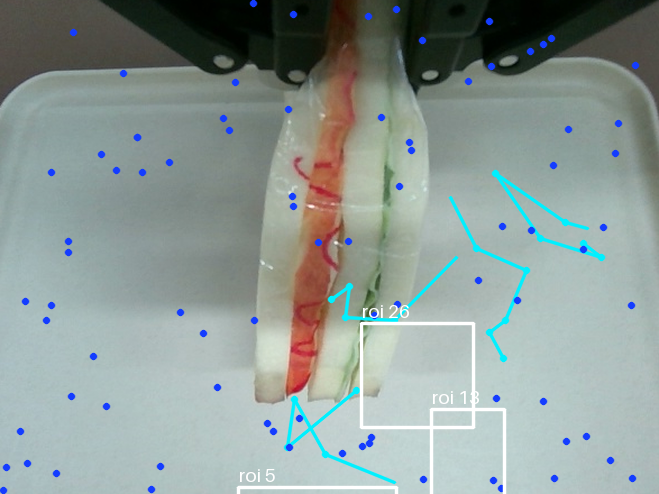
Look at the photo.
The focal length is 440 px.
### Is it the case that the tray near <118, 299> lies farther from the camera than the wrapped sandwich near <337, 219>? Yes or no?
yes

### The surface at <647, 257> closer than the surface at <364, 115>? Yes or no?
no

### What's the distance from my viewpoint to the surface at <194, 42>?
101 mm

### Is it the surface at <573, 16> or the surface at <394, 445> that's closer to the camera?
the surface at <573, 16>

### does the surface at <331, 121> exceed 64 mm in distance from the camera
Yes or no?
yes

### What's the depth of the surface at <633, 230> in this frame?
229 mm

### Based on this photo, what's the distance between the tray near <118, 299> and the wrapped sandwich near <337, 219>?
159 mm

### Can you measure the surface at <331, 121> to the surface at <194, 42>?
38 mm

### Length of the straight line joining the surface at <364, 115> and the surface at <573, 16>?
51 mm

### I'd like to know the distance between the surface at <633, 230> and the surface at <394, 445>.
165 mm

